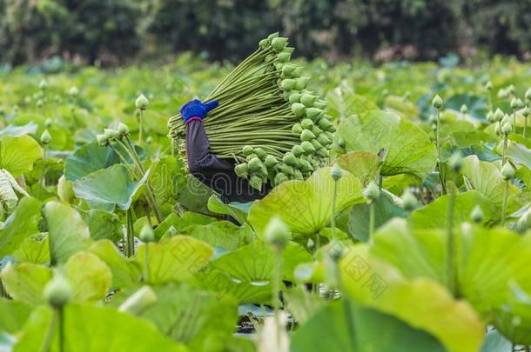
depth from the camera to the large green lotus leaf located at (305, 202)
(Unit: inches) About 191.6 in.
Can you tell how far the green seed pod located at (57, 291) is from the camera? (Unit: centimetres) It's roughly 355.6 cm from the lens.
